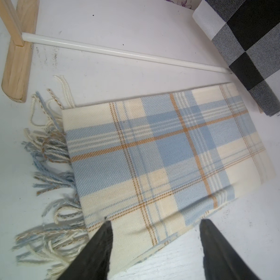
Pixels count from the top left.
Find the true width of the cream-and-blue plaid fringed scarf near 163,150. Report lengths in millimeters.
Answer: Around 255 mm across.
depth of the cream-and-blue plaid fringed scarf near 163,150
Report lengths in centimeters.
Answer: I'd estimate 30.7 cm.
